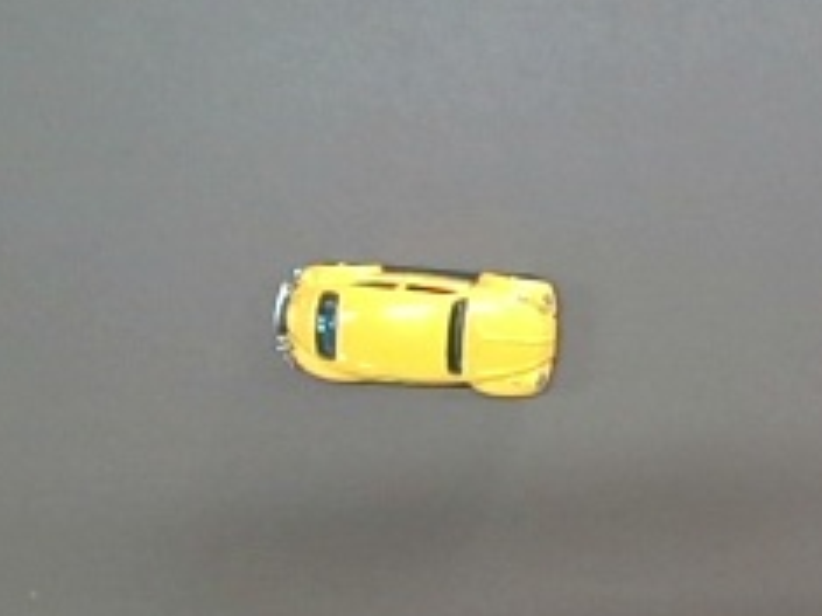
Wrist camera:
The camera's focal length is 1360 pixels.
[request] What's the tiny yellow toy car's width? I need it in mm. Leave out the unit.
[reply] 44
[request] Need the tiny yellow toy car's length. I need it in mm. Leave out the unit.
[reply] 110
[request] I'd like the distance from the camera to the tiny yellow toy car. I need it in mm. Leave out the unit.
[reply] 515
